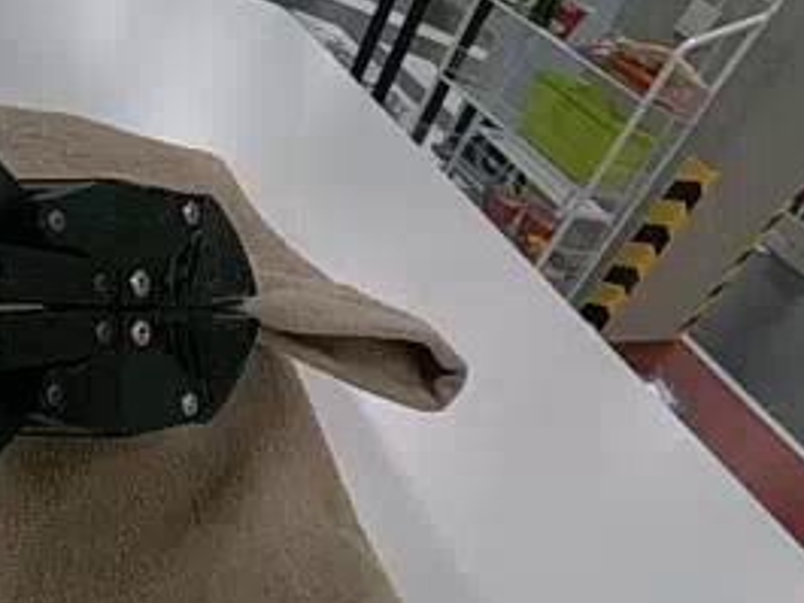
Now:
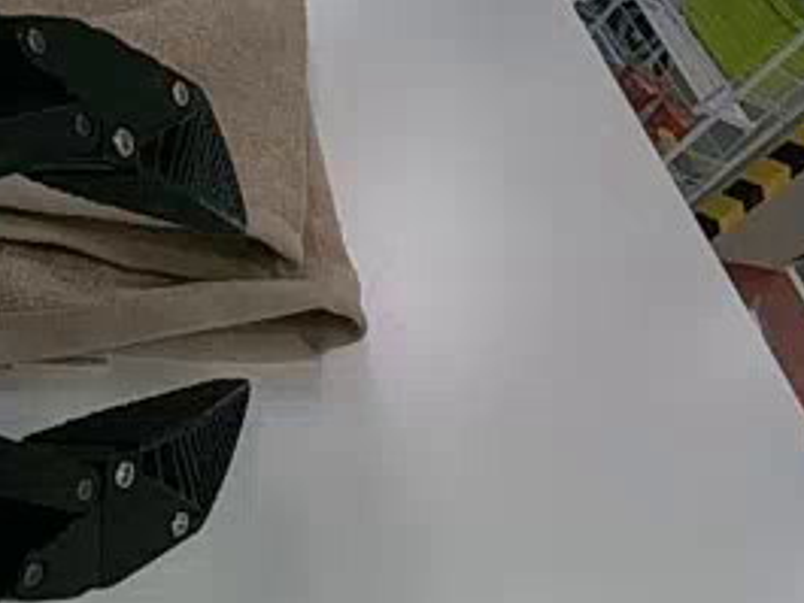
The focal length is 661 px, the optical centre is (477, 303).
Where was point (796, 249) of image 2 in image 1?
[682, 317]
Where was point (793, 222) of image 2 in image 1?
[671, 293]
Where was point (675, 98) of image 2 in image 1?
[537, 208]
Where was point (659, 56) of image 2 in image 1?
[516, 176]
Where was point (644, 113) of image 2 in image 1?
[513, 226]
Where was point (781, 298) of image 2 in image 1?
[682, 365]
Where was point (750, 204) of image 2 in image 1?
[630, 286]
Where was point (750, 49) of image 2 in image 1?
[587, 154]
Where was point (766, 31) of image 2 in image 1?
[594, 138]
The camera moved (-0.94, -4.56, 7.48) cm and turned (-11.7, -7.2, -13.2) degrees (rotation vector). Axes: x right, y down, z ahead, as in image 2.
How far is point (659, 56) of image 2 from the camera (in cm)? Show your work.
Same point in image 1: (516, 176)
Lens distortion: small
Corrected for the turn = (516, 176) rotated by (11.7, 7.2, 13.2) degrees = (652, 49)
Shift in x = 652 − 659 = -7 px, too small to triangulate
Depth by eye ≈ 230.0 cm
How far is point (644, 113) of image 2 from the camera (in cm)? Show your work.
Same point in image 1: (513, 226)
Lens distortion: small
Corrected for the turn = (513, 226) rotated by (11.7, 7.2, 13.2) degrees = (634, 103)
Shift in x = 634 − 644 = -10 px
Pixels from centre = 634 − 477 = 157 px
Depth = (focal length × move right − pixels from centre × move ahead) ÷ shift = (661 × (-0.94) − 157 × 7.48) ÷ (-10) = (-621.34 − 1174.36) ÷ (-10) = -1795.7 ÷ (-10) = 179.6 cm
